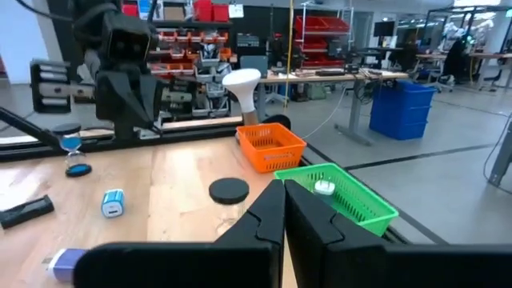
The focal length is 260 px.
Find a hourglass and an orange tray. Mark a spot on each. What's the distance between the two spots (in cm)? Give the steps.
Hourglass: at (66, 131), depth: about 51.6 cm
Orange tray: at (258, 136), depth: about 68.0 cm
Offset across the image: about 38.9 cm
Depth offset = 68.0 - 51.6 = 16.4 cm
Distance = sqrt(offset across the image^2 + depth offset^2) = sqrt(38.9^2 + 16.4^2) = 42.2 cm
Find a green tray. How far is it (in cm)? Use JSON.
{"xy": [358, 203], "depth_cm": 39.4}
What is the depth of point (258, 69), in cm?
242.8
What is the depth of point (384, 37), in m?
4.34
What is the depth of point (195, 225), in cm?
39.6
